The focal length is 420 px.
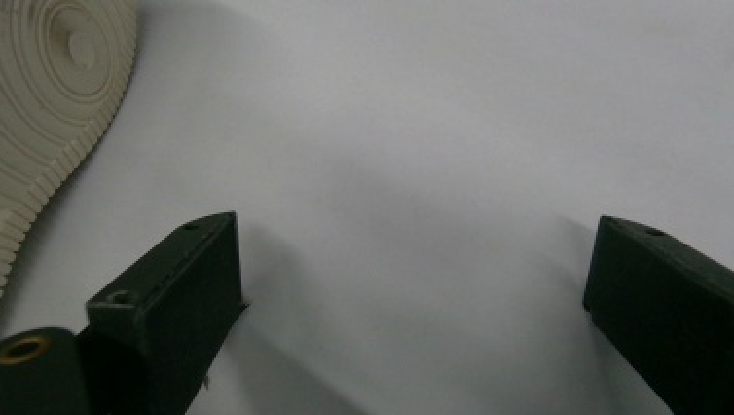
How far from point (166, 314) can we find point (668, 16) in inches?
7.00

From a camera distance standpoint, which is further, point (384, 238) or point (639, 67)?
point (639, 67)

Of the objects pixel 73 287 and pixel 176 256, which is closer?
pixel 176 256

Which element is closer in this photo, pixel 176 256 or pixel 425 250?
pixel 176 256

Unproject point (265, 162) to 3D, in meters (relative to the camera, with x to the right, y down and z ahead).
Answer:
(-0.029, -0.013, 0.122)

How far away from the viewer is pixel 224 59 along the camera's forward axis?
0.139m

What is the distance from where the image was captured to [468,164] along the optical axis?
12.0cm

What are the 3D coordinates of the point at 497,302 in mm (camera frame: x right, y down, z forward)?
(32, 23, 103)

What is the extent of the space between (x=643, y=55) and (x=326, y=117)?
106mm

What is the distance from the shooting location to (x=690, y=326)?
0.205 feet

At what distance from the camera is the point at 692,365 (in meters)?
0.062

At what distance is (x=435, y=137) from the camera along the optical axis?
4.89 inches

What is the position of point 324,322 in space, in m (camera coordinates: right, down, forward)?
(-0.010, 0.028, 0.102)

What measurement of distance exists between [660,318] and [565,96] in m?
0.082

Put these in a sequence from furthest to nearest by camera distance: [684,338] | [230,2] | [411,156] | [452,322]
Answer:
[230,2]
[411,156]
[452,322]
[684,338]

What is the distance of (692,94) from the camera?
12.9cm

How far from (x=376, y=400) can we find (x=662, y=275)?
6.2 centimetres

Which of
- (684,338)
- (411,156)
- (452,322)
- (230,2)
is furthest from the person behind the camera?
(230,2)

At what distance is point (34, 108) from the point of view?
10.0cm

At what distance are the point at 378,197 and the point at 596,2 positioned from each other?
11.0 centimetres

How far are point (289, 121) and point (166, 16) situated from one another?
0.066m

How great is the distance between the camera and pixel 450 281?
0.345 ft

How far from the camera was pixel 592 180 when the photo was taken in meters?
0.117
